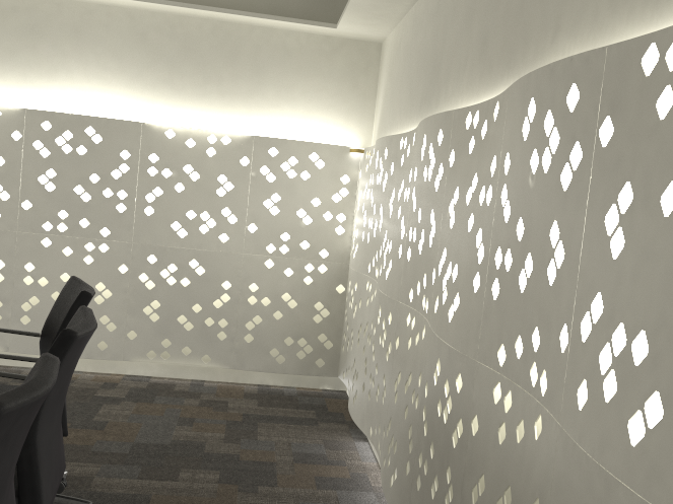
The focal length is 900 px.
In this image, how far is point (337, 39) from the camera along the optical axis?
16.9 feet

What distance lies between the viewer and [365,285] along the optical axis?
4.39 meters

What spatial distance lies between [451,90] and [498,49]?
1.96ft

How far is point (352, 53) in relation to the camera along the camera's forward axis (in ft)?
16.9

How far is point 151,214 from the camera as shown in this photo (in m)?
4.97

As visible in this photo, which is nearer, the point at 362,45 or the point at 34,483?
the point at 34,483

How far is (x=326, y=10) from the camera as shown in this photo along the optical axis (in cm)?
512

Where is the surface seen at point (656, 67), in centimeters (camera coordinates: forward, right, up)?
(133, 48, 28)

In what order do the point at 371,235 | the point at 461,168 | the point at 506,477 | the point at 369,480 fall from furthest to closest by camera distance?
the point at 371,235 → the point at 369,480 → the point at 461,168 → the point at 506,477

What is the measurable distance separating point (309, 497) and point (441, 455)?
1.06m

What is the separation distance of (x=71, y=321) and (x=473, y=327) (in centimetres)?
105

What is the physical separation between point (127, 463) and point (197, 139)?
2.05m

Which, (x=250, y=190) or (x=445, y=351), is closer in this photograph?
(x=445, y=351)

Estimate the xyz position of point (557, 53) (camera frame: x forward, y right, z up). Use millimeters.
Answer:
(1980, 489, 439)

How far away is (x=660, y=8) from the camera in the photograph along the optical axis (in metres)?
1.47

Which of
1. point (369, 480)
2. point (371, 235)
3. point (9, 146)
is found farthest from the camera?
point (9, 146)

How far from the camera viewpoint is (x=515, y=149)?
196cm

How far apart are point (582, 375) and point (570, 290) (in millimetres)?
177

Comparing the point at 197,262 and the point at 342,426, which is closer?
the point at 342,426

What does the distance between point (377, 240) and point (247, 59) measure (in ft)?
5.14

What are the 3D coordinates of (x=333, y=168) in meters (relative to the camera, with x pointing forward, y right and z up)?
(5.03, -0.01, 0.46)

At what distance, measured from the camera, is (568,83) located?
163cm

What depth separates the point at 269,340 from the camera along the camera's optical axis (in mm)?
5067
